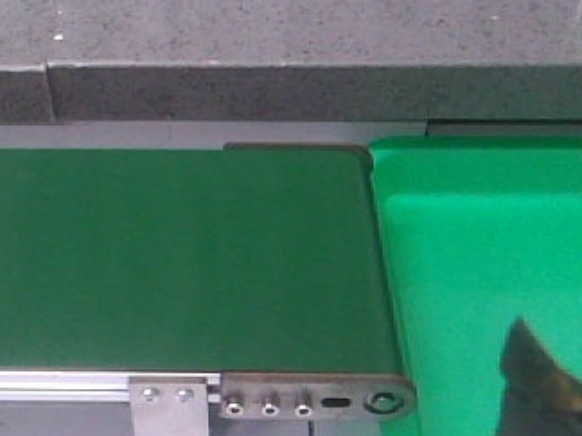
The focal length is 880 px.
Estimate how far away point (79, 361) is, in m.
0.38
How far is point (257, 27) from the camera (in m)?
0.53
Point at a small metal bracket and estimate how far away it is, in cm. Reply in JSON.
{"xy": [167, 404], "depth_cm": 38.2}
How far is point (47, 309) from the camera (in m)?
0.40
